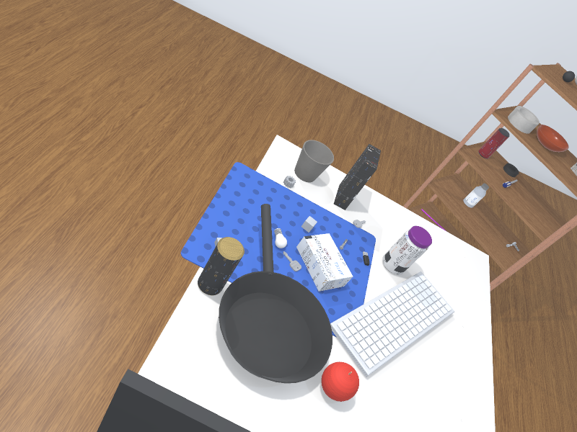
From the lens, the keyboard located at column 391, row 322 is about 1.14 m away.
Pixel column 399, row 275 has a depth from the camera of 1.28 m.
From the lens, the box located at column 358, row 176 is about 1.28 m away.
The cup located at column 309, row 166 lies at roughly 1.32 m from the camera.
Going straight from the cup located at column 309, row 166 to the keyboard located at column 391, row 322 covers 0.45 m.
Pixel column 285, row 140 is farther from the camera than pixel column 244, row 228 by 0.29 m.
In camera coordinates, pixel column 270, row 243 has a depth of 1.08 m.
